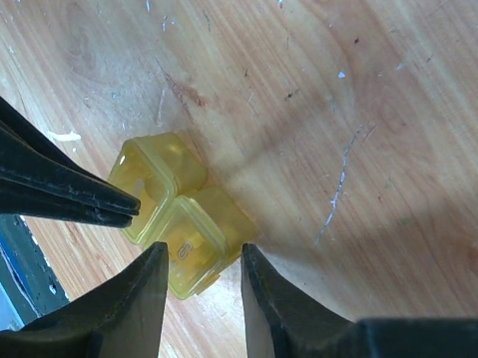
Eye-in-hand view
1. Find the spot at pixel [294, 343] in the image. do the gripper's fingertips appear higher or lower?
In the image, the gripper's fingertips appear higher than the spot at pixel [294, 343].
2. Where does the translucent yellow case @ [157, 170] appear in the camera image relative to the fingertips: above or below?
In the camera image, the translucent yellow case @ [157, 170] is above the fingertips.
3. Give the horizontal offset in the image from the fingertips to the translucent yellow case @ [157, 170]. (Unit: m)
My estimate is 0.017 metres to the left.
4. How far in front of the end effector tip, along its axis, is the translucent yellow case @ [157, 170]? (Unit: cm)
Roughly 1.9 centimetres.
